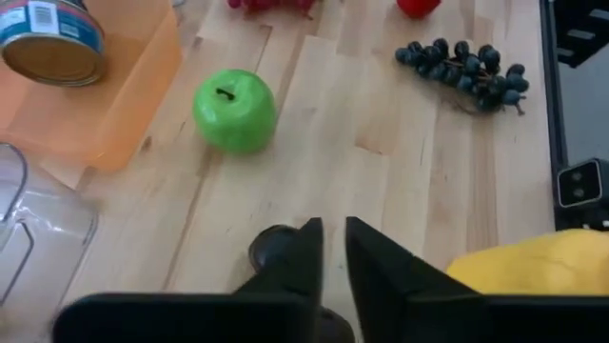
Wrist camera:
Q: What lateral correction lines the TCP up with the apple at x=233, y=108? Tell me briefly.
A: Close to 7.6 cm left.
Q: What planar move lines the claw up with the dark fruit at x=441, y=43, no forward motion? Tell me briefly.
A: You'd go 14.8 cm right and 7.7 cm up.
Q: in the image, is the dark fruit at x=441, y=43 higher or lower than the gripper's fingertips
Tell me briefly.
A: The dark fruit at x=441, y=43 is higher in the image.
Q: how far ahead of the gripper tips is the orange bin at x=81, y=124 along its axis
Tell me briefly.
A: 22.9 cm from the fingertips.
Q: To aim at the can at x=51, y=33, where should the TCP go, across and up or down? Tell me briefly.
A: Approximately 24.2 cm left and 8.0 cm up.
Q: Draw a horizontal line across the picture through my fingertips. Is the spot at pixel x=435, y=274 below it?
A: Yes.
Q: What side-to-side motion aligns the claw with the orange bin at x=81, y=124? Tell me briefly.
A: My estimate is 25.4 cm left.
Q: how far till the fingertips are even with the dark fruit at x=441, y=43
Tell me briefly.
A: About 29.9 cm, forward only.
